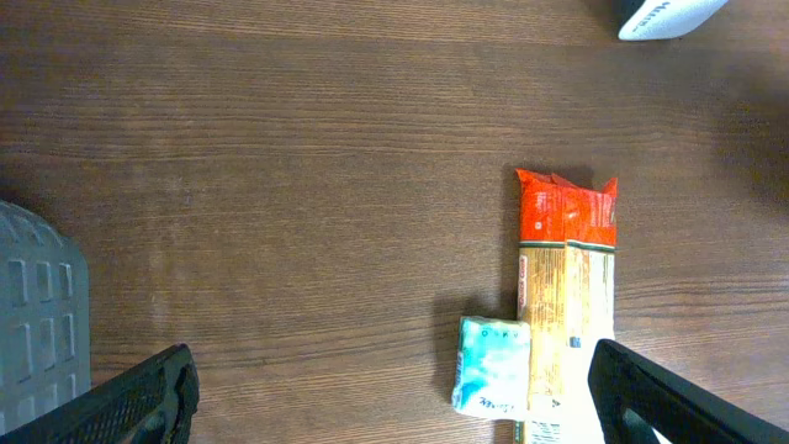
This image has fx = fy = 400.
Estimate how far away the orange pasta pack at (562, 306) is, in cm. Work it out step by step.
True size ~ 7.7 cm
Endpoints: (518, 306), (613, 307)
Apparent size = sqrt((613 - 518)**2 + (307 - 306)**2) = 95 px
Distance from the camera = focal length * true size / apparent size = 400 * 7.7 / 95 = 32.4 cm
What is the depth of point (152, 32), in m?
0.323
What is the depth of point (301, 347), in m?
0.317
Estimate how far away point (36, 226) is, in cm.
24.7
